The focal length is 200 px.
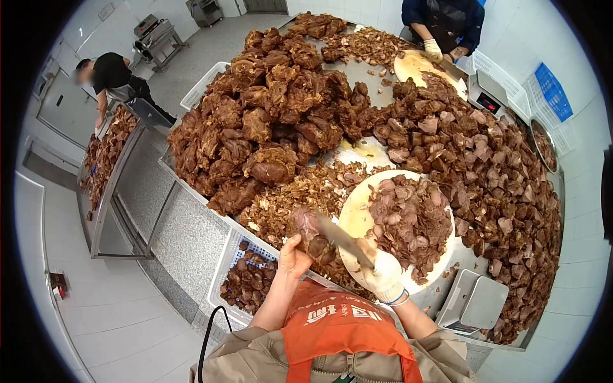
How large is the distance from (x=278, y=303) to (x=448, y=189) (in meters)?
0.649

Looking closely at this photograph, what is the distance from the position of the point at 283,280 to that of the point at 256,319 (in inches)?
4.58

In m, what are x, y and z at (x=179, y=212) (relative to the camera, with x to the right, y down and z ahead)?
(-1.370, 0.183, 1.622)

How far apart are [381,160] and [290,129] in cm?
35.1

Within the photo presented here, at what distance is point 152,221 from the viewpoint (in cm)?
160.1

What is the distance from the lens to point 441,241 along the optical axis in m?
0.542

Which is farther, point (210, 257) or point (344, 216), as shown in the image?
point (210, 257)

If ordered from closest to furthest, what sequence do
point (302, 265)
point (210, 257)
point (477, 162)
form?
point (302, 265) < point (477, 162) < point (210, 257)

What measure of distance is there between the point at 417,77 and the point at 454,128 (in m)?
0.389

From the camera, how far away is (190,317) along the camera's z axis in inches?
50.92

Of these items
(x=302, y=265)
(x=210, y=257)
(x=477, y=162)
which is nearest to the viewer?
(x=302, y=265)

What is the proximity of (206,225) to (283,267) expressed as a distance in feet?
4.764

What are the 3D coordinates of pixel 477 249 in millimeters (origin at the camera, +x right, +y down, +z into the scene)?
(641, 222, 570)

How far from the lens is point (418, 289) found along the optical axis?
54.9cm

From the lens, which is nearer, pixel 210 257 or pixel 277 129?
pixel 277 129

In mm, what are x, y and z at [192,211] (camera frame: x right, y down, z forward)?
(-1183, 167, 1601)

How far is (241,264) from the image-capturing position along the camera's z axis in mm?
1137

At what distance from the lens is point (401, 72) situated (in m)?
0.786

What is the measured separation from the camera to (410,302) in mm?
351

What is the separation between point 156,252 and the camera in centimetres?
148.5

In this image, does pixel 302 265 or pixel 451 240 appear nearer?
pixel 302 265

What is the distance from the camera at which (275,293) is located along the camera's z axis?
387 mm

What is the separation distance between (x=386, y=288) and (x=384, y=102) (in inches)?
29.83
